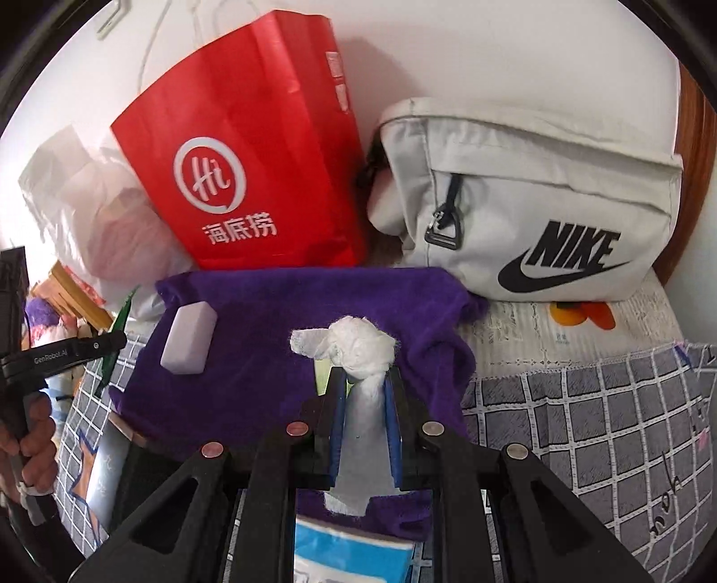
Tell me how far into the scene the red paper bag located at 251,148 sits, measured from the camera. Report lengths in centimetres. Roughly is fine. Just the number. 18
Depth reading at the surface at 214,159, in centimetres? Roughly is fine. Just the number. 19
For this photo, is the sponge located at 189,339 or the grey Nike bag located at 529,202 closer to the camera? grey Nike bag
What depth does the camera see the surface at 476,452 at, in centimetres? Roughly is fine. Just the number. 7
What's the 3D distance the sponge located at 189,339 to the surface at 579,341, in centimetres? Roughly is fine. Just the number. 39
